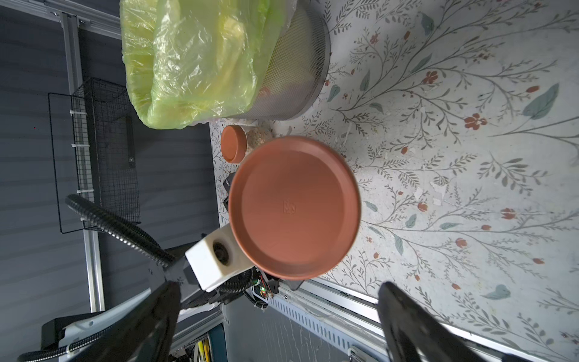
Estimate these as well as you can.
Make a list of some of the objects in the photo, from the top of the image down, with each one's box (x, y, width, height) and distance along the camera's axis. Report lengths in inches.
1. yellow-green plastic bag: [120, 0, 166, 129], 8.0 in
2. mesh trash bin: [227, 1, 103, 119], 13.5 in
3. black wire basket: [69, 78, 72, 146], 24.4 in
4. jar with orange lid: [220, 125, 54, 39], 17.3 in

